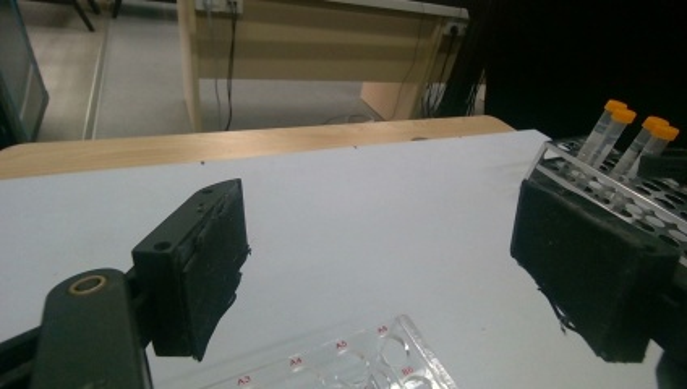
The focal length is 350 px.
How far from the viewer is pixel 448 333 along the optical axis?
10.83 inches

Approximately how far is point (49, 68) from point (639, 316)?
277.0 centimetres

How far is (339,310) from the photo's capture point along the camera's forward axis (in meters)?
0.274

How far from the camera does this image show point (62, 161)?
386mm

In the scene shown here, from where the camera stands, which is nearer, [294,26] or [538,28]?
[538,28]

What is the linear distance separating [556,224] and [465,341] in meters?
0.219

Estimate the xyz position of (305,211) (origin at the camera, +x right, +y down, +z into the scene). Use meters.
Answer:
(-0.039, 0.017, 0.362)

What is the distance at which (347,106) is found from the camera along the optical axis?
7.825 ft

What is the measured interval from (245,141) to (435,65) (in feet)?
5.187

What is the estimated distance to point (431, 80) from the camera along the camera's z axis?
186.2 cm

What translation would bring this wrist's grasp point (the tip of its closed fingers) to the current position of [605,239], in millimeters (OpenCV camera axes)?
(44, 7, -40)

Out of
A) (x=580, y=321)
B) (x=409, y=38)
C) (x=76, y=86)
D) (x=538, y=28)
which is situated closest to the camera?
(x=580, y=321)

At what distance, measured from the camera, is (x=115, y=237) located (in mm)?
290

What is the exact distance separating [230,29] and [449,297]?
4.582 feet

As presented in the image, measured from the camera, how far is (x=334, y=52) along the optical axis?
1.600m

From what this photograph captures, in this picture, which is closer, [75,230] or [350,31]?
[75,230]

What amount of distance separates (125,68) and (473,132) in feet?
7.843

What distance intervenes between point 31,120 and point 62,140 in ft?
0.574

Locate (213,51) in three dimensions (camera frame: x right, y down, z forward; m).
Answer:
(-0.521, -0.574, 1.403)

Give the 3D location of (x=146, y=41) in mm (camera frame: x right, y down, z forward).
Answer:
(-1542, -1202, 2741)

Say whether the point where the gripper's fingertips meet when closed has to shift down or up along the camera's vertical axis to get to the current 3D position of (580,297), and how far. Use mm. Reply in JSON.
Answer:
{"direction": "down", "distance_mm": 21}

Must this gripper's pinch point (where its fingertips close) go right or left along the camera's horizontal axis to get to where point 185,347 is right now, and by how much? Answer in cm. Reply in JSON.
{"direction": "left", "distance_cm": 4.1}

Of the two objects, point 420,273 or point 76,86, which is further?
point 76,86

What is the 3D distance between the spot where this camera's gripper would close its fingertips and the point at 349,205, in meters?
0.271

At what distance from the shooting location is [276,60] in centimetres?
152.3

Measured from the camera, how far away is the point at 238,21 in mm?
1381

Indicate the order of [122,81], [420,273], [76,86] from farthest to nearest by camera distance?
1. [122,81]
2. [76,86]
3. [420,273]
